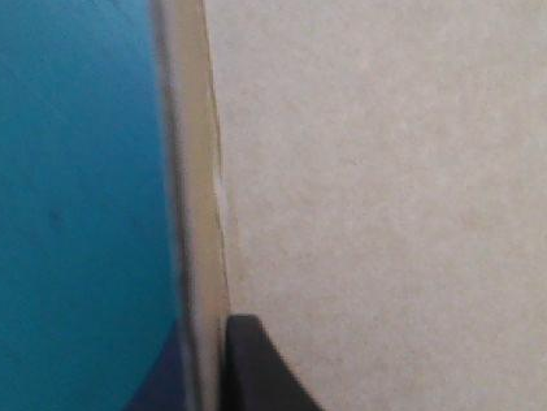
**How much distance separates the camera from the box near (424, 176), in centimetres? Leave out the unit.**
23.5

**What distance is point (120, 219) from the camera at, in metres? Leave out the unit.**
0.253

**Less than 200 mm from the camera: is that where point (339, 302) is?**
no

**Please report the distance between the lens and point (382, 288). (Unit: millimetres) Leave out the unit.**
243

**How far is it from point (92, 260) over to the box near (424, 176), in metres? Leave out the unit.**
0.133

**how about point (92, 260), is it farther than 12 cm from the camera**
yes

